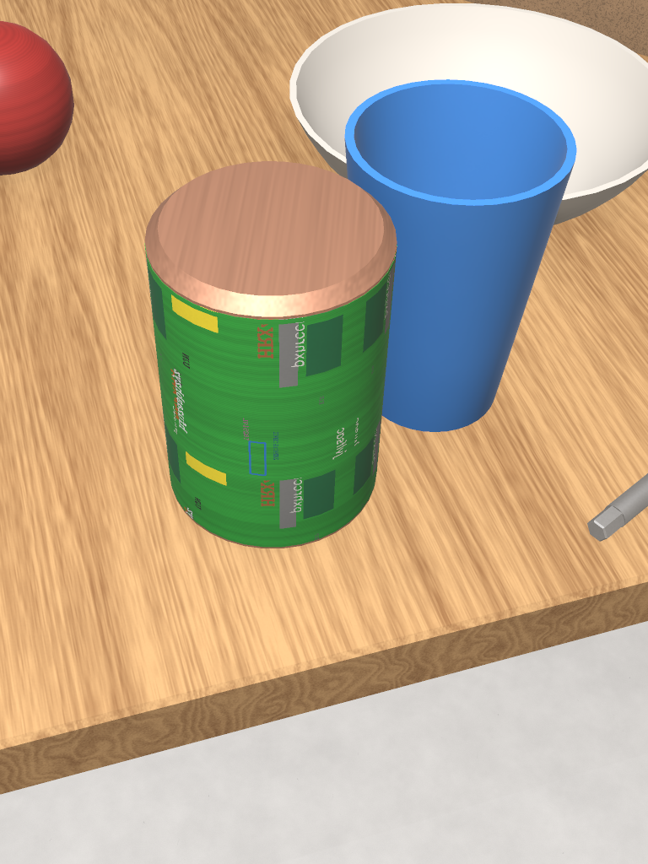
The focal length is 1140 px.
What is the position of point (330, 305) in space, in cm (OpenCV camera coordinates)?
(0.2, -3.5, 31.2)

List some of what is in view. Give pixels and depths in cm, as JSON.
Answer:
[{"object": "cup", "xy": [458, 242], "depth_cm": 35.3}]

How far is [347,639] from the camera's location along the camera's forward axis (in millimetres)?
363

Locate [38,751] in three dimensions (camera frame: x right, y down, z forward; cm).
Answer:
(-8.6, 9.6, 34.3)

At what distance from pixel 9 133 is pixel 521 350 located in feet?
0.795

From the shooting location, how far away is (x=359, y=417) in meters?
0.355

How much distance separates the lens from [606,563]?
38.7 cm

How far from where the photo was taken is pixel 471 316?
0.380 meters

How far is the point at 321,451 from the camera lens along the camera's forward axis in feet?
1.159

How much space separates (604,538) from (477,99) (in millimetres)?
157

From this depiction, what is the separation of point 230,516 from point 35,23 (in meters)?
0.396

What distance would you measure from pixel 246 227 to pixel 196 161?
0.769ft

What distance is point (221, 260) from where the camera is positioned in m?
0.319

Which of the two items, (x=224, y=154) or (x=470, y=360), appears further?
(x=224, y=154)

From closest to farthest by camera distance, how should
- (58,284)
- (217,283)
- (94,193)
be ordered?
(217,283) < (58,284) < (94,193)

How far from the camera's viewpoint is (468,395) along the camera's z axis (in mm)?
415

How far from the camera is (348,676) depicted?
368 mm

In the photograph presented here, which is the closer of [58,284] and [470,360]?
[470,360]
